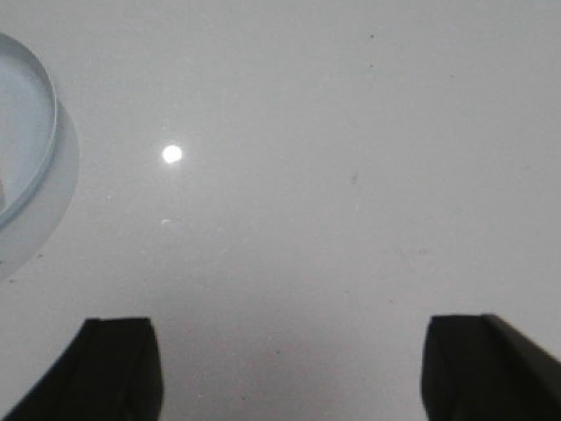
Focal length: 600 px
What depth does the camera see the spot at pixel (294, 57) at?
42.8 cm
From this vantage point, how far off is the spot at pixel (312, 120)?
40.4 cm
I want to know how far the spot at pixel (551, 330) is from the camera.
33.8 cm
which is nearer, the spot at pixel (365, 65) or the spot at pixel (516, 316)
the spot at pixel (516, 316)
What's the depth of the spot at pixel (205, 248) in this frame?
36.6 cm
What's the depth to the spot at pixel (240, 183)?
38.5 cm
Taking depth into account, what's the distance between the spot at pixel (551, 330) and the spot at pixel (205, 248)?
20.3 cm
